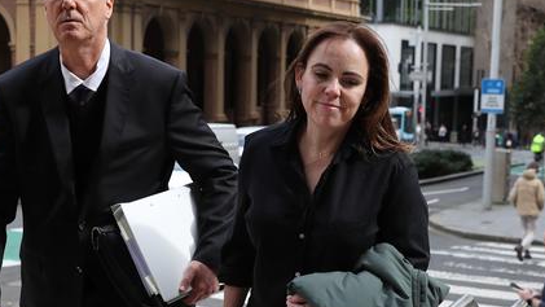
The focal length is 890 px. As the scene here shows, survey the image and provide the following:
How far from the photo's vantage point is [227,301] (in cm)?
316

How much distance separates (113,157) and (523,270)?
43.8ft

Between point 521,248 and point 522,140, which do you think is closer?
point 521,248

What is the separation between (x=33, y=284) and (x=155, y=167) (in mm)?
616

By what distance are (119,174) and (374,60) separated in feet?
3.19

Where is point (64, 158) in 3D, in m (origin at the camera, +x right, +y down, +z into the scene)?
(-0.72, 0.02, 3.07)

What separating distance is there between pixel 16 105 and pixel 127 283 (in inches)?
29.5

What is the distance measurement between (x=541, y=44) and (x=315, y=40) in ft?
115

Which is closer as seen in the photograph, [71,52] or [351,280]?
[351,280]

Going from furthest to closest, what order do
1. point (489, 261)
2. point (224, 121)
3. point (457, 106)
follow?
point (457, 106) > point (224, 121) > point (489, 261)

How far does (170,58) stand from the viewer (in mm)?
40076

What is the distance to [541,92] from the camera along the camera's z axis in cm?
3539

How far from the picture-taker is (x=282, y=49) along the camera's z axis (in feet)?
167

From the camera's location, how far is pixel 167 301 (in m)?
3.08

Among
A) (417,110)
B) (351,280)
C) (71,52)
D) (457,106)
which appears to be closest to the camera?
(351,280)

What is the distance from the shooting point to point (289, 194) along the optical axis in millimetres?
2861

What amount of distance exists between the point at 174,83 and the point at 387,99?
80 centimetres

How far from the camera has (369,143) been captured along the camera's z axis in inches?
114

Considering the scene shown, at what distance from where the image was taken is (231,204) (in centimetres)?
326

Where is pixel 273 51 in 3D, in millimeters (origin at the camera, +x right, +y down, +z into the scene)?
(72, -5793, 50750)

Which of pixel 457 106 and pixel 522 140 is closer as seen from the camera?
pixel 522 140

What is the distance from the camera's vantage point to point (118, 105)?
10.3ft

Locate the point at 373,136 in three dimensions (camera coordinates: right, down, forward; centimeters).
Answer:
(33, -5, 289)
